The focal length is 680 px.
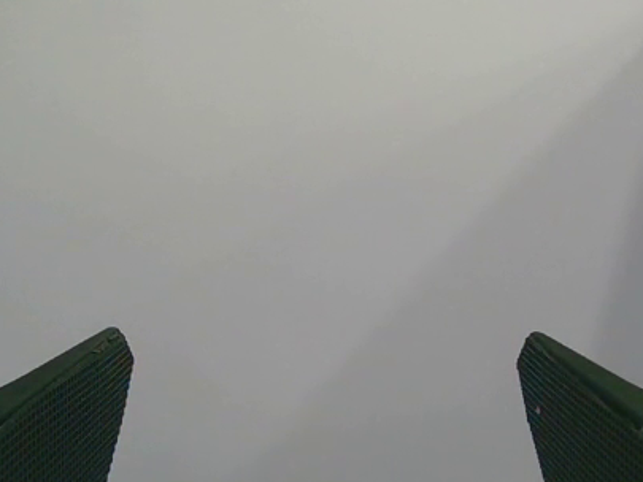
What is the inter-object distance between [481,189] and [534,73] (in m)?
0.16

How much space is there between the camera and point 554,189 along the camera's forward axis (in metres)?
0.79

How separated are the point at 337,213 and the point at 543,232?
0.832ft

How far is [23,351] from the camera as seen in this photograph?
23.56 inches

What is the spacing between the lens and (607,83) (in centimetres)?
82.9

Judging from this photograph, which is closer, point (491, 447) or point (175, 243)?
point (175, 243)

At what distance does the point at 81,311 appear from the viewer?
61.8 cm

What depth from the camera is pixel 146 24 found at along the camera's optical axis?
65.9 cm

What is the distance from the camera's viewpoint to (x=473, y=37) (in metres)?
0.77

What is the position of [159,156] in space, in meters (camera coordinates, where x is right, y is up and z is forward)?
(-0.153, 0.080, 0.652)

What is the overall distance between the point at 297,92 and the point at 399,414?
350 mm

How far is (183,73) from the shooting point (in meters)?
0.67

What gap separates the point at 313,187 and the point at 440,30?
0.24m

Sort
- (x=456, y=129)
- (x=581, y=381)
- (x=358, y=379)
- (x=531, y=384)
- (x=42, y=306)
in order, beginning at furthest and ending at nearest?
1. (x=456, y=129)
2. (x=358, y=379)
3. (x=42, y=306)
4. (x=531, y=384)
5. (x=581, y=381)

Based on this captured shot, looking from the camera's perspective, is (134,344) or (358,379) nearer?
(134,344)

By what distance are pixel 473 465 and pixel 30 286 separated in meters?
0.49

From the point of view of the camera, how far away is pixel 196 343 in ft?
2.13

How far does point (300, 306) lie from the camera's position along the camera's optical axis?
0.68 metres

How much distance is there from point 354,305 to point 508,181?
0.23 m

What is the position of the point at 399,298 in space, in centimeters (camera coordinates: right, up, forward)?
(8.3, -6.1, 71.9)

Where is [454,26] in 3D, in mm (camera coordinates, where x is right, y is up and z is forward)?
(150, 241, 767)

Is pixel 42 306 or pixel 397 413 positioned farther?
pixel 397 413

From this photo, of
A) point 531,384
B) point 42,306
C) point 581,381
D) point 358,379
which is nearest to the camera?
point 581,381
